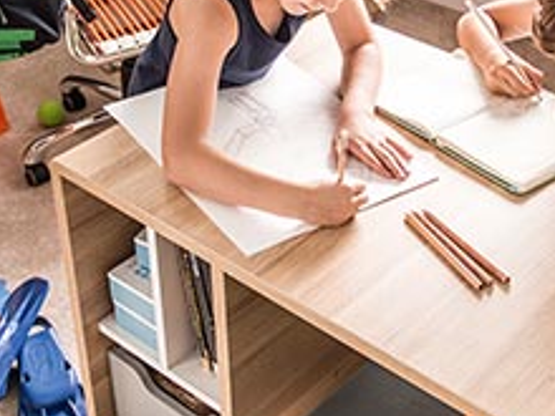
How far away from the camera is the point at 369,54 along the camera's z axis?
5.46ft

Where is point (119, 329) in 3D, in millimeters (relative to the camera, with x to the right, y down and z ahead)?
(-237, 183, 1797)

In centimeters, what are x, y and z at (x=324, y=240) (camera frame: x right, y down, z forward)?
(6, 4, 138)

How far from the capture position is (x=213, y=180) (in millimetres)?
1438

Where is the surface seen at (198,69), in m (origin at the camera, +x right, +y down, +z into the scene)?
(-0.10, -0.18, 1.54)

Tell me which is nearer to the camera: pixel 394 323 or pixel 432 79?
pixel 394 323

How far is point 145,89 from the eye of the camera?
1996 millimetres

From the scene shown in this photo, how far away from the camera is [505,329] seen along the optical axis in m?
1.24

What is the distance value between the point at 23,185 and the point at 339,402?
1404mm

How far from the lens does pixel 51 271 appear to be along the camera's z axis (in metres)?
2.55

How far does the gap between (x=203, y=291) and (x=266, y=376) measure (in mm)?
148

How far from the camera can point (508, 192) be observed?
1.44m

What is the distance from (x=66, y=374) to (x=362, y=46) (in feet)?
3.02

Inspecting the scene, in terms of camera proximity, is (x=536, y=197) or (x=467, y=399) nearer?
(x=467, y=399)

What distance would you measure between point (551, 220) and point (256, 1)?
57 cm

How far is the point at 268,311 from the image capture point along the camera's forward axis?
61.5 inches

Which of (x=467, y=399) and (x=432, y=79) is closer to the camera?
(x=467, y=399)

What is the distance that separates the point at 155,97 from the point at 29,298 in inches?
32.8

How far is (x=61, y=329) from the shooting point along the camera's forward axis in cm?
240

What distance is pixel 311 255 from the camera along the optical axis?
53.4 inches

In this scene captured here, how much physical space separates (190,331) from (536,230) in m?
0.58
